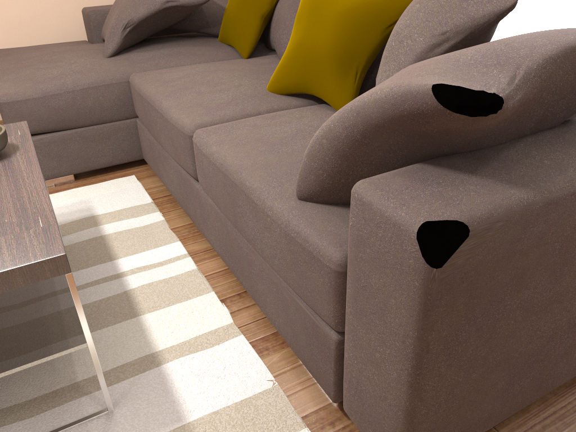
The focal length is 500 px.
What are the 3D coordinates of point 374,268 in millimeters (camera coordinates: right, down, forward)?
(174, 105, 1008)

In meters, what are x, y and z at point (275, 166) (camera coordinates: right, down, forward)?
(-0.04, -0.16, 1.55)

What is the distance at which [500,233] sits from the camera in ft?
2.98

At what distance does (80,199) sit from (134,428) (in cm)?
154

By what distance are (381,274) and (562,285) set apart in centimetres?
45

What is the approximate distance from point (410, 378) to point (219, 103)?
1472 millimetres

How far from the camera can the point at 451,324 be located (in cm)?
96

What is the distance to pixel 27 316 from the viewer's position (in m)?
1.42

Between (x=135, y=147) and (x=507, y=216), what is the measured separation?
2375 millimetres

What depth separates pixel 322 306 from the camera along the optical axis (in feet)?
4.15

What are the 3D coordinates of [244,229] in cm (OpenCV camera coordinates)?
(-14, 4, 162)

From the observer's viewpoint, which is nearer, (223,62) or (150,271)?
(150,271)

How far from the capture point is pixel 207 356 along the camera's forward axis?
163cm

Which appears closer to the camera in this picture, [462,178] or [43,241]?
[462,178]

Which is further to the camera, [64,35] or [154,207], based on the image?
[64,35]

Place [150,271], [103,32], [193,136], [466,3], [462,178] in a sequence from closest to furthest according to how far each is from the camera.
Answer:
[462,178]
[466,3]
[193,136]
[150,271]
[103,32]

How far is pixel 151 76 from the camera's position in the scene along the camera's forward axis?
258 cm

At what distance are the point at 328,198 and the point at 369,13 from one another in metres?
0.91

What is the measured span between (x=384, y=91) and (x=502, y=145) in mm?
348

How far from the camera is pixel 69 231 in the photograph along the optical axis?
7.62 ft

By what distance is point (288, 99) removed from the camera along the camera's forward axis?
2.16 meters

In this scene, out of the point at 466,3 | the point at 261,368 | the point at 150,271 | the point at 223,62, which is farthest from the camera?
the point at 223,62

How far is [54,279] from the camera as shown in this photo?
156 cm
